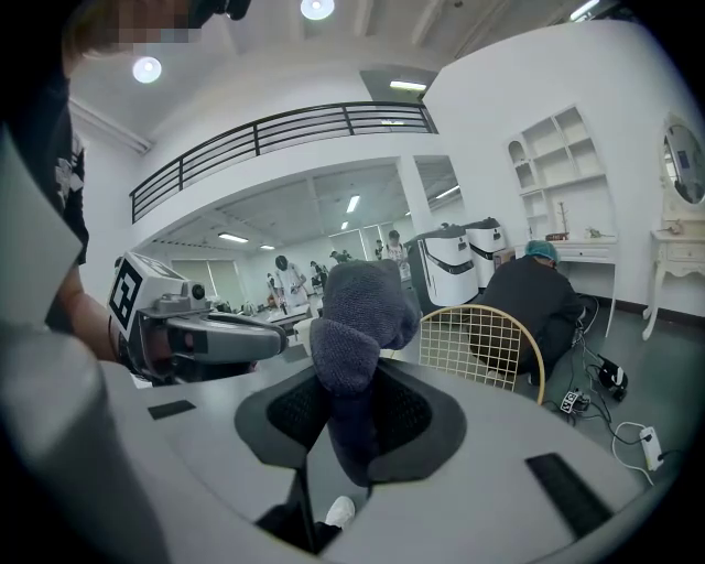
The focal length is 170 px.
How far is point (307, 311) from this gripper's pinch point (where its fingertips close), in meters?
2.34

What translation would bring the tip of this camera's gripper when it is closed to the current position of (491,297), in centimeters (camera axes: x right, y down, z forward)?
(81.1, 7.7, 71.5)

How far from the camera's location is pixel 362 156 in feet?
7.06

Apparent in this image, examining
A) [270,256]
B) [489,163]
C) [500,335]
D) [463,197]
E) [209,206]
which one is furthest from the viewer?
[270,256]

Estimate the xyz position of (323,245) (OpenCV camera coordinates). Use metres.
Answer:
(-1.058, -1.023, 5.406)

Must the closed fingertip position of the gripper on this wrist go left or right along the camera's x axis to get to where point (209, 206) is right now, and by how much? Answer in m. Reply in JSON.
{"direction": "left", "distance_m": 2.250}

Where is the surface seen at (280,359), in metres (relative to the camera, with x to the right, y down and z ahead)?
(-0.964, 1.076, 1.913)

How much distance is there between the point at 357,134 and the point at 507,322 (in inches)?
114.19

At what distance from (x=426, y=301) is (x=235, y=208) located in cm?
364.3

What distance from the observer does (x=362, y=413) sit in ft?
0.28

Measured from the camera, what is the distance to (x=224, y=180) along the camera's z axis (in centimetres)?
188.5

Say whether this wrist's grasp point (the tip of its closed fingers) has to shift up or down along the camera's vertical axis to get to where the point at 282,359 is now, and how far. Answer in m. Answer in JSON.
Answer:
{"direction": "down", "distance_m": 1.020}

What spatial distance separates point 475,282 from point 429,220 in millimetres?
1167

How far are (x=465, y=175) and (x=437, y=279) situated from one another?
188.3cm

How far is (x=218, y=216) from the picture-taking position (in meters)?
2.60

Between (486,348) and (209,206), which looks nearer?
(486,348)

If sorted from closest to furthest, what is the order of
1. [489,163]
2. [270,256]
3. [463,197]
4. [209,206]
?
[489,163], [209,206], [463,197], [270,256]

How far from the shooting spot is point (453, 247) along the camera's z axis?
160.3 centimetres

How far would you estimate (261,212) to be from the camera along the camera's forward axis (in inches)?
128.31

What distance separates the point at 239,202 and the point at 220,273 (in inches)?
124.56

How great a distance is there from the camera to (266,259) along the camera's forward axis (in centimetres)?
504.1

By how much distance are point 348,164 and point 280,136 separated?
1256 millimetres

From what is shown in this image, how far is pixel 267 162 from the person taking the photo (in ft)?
6.43

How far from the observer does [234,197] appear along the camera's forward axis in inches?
82.33

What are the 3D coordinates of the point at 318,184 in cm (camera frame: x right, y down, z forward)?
(-71.0, -178.4, 298.2)

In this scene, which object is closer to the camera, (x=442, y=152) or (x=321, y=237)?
(x=442, y=152)
